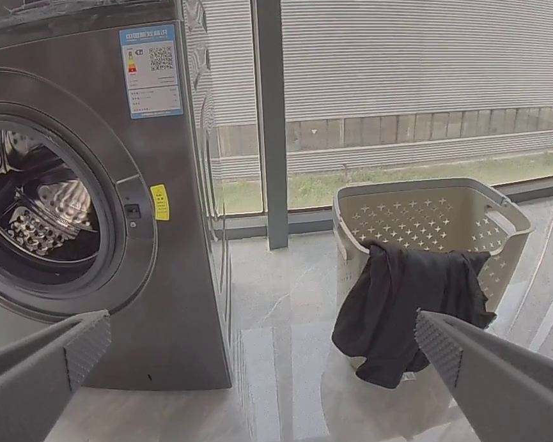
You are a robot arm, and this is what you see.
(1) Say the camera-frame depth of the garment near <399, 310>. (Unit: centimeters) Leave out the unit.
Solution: 55
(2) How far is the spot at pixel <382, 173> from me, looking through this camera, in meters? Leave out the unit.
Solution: 1.22
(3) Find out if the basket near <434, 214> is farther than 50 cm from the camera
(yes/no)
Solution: yes
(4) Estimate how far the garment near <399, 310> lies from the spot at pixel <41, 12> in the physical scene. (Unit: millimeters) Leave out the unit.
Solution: 677
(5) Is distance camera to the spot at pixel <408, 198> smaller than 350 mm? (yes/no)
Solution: no
